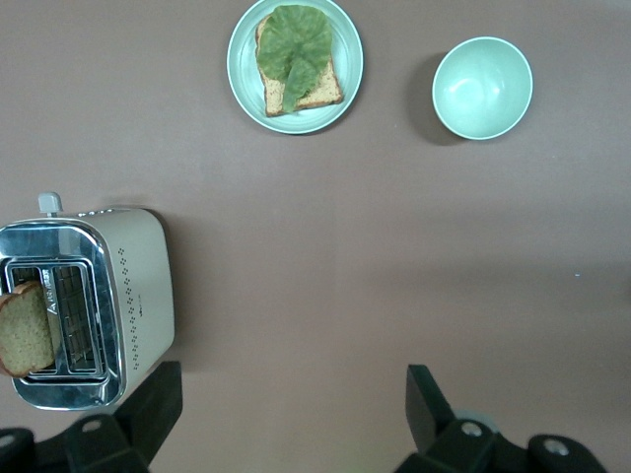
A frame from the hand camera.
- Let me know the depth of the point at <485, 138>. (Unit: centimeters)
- About 53.0 centimeters from the camera.
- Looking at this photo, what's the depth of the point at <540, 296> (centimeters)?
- Close to 61.9 centimeters.
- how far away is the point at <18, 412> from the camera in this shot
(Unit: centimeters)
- 69.7 centimeters.
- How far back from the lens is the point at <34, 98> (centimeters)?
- Close to 60.3 centimeters.
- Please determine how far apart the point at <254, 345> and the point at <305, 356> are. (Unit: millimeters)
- 88 millimeters
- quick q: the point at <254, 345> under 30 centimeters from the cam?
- No.
